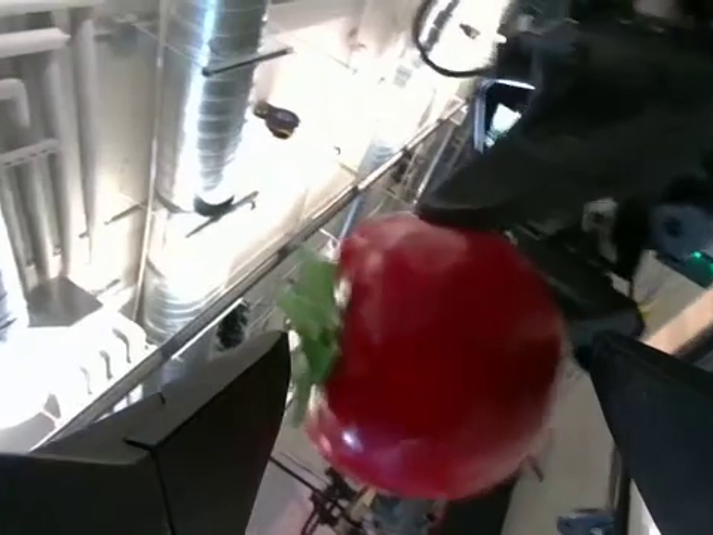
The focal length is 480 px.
The surface at (314, 510) lies at roughly 3.6 m from the camera.
The surface at (49, 100) appears at a camera distance of 2.4 m.
The camera sees the surface at (51, 165) at a depth of 2.6 m.
From the lens, the surface at (395, 164) is about 5.1 m away.
Of the surface at (125, 205) and the surface at (171, 407), the lower depth value goes to the surface at (171, 407).
